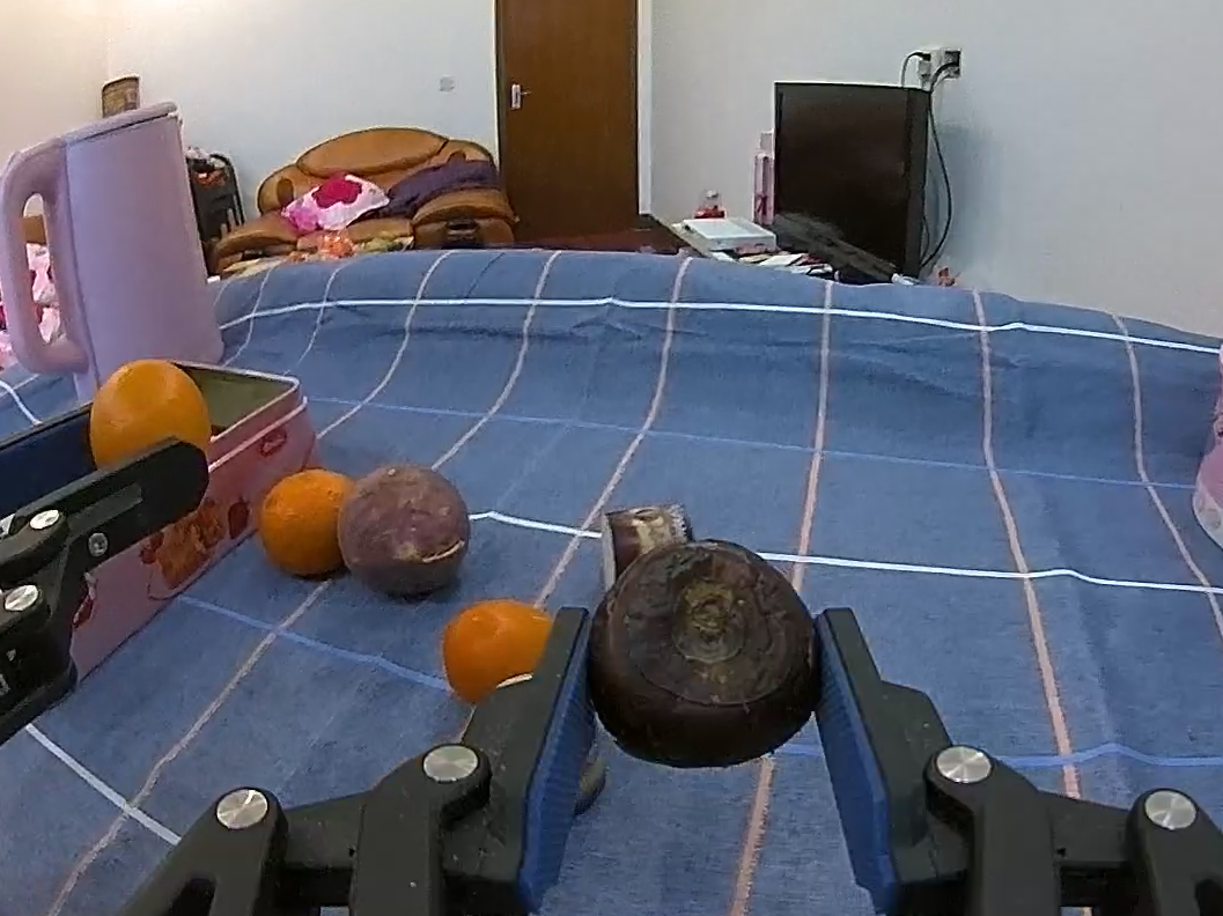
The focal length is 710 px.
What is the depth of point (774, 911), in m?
0.141
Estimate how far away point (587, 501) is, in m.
0.304
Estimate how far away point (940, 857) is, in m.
0.063
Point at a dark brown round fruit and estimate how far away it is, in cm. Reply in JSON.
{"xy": [700, 647], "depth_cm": 10.6}
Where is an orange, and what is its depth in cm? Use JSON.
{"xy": [494, 641], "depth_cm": 19.1}
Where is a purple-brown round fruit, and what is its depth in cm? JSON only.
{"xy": [404, 532], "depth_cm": 22.6}
